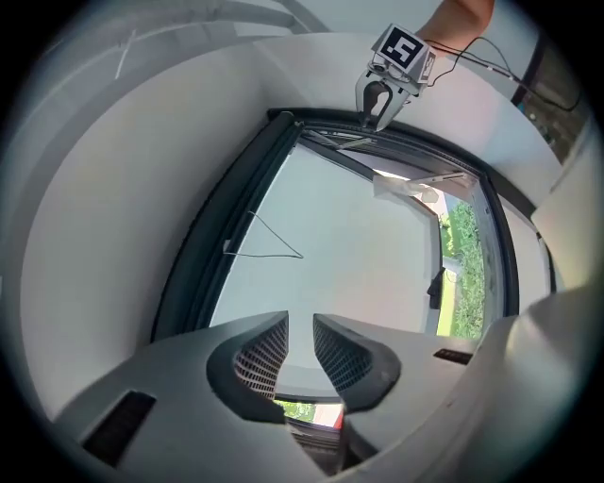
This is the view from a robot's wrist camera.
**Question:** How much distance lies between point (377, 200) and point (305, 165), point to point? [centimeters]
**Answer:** about 31.8 centimeters

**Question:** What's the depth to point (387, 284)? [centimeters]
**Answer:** about 42.9 centimeters

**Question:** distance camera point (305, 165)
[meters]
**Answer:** about 0.501 meters

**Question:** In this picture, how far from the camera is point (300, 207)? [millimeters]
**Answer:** about 446 millimeters

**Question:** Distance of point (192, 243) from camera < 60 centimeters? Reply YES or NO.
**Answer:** YES

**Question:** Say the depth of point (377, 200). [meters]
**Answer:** about 0.523 meters

